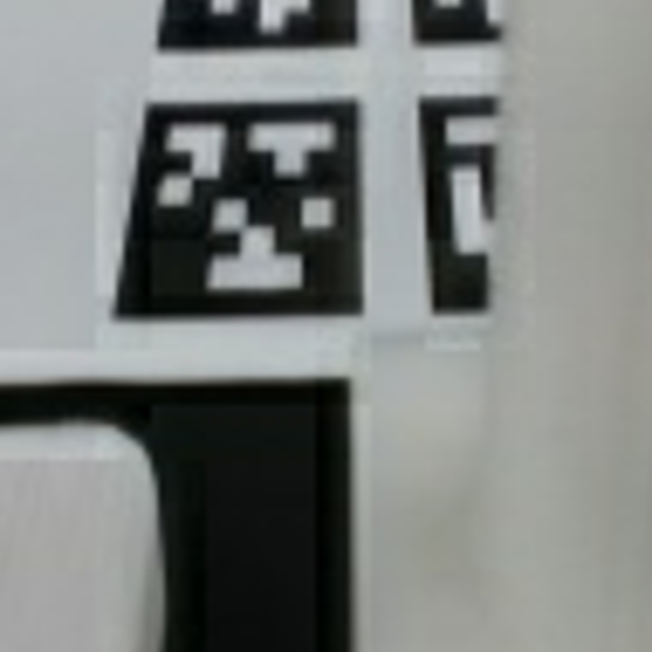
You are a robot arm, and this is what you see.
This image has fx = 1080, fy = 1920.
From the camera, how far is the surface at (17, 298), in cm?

Roughly 21.1 centimetres from the viewpoint.

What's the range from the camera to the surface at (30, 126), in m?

It's roughly 0.243 metres from the lens.

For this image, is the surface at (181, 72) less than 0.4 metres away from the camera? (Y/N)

Y

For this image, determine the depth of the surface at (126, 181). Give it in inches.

Around 9.1 inches.

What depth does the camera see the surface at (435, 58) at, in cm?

Maybe 25.4 centimetres.

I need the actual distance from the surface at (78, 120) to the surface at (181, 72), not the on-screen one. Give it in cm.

2.5 centimetres

